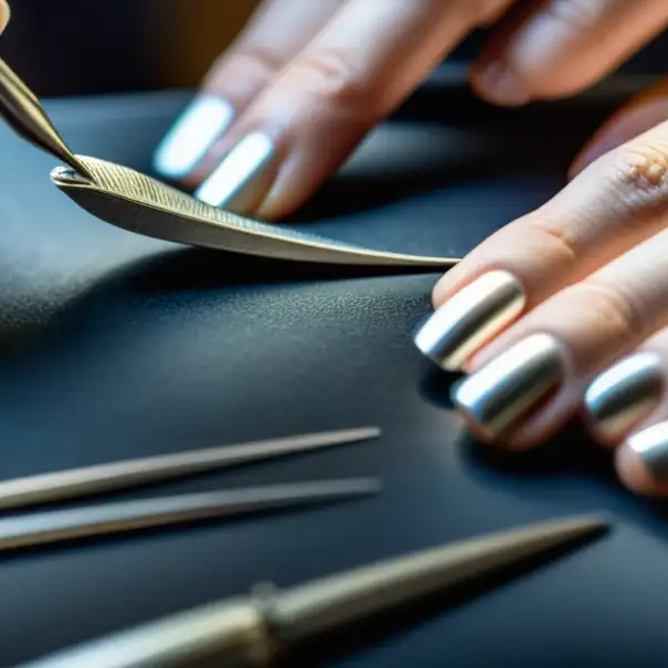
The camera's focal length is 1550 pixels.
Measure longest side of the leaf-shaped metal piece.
~53 millimeters

